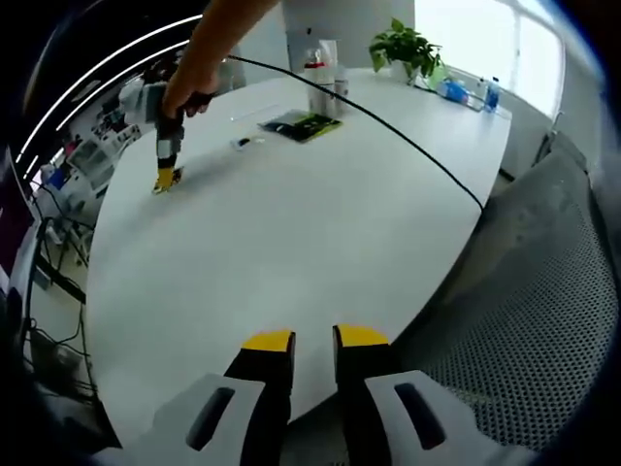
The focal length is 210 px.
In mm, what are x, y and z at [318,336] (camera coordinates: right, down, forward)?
(4, 80, 146)

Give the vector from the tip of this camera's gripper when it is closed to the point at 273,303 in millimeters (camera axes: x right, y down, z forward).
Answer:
(-32, 9, 41)

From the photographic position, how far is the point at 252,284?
6.96 inches

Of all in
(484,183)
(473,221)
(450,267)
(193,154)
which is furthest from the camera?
(193,154)

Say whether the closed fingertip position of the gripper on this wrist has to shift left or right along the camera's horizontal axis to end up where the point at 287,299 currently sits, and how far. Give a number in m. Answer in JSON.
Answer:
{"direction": "left", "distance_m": 0.020}

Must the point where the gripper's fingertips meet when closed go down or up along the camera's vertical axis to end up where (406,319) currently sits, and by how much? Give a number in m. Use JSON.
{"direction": "down", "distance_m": 0.020}

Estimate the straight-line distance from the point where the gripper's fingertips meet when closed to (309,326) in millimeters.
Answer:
36

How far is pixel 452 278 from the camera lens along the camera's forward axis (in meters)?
0.165

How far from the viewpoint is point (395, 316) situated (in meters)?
0.149

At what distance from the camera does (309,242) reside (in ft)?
0.662

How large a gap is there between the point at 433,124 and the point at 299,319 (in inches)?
19.94

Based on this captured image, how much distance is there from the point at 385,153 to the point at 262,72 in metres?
2.871

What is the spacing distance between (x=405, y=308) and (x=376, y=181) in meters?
0.166

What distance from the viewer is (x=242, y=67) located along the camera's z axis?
1.912 m

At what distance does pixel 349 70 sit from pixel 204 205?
51.68 inches

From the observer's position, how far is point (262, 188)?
0.260m

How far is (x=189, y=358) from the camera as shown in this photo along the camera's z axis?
0.132 metres

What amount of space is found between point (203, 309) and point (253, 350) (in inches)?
4.46

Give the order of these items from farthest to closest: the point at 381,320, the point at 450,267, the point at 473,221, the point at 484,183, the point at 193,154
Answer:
1. the point at 193,154
2. the point at 484,183
3. the point at 473,221
4. the point at 450,267
5. the point at 381,320

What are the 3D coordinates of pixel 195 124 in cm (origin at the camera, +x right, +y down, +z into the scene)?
(-38.6, -35.3, 52.0)

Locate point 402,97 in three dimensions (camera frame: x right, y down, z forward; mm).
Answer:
(302, -464, 545)

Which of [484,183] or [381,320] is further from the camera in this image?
[484,183]

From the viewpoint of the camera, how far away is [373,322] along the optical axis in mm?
149

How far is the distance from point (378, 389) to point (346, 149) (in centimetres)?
31.8

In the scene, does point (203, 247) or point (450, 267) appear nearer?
point (450, 267)

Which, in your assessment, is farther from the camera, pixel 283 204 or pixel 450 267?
pixel 283 204

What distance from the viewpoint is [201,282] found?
0.593 feet
